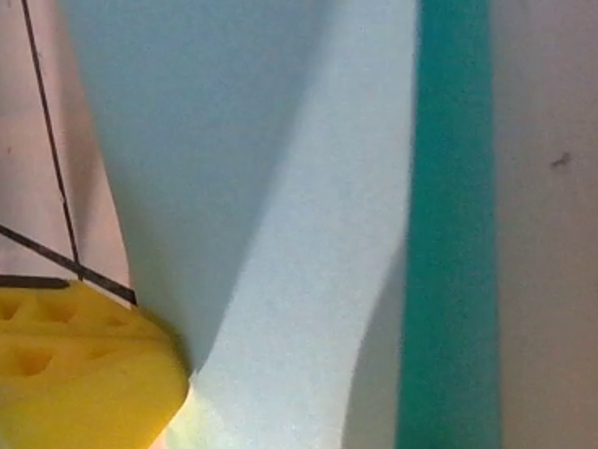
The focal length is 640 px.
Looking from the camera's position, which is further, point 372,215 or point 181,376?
point 181,376

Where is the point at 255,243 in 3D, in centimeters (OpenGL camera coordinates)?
(-0.7, -0.3, -10.8)

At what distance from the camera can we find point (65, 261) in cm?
19.0

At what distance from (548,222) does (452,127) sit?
15 millimetres

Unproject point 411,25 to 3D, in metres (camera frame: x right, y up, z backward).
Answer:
(0.013, 0.022, -0.073)

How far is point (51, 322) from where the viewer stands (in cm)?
14.0

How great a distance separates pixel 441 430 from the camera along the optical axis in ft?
0.274

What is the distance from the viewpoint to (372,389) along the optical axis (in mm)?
92

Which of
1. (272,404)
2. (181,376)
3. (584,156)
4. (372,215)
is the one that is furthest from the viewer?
(181,376)

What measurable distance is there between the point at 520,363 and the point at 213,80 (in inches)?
2.58

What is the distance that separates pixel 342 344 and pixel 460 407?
22 millimetres

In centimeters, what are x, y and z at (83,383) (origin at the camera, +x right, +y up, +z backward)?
(-4.1, -3.0, -12.1)

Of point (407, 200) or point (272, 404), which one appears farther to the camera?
point (272, 404)

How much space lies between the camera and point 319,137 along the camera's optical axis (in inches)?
3.51

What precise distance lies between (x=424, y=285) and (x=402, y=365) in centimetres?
1.3

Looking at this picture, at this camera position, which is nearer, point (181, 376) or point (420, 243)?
point (420, 243)

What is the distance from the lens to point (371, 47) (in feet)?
0.257

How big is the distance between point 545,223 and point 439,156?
15 millimetres

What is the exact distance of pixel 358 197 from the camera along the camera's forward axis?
0.086m

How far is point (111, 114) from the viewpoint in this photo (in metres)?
0.140

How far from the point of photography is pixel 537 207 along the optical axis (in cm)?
6.6

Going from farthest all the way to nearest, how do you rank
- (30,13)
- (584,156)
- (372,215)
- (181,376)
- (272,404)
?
(30,13) → (181,376) → (272,404) → (372,215) → (584,156)

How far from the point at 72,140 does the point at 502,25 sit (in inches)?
4.87
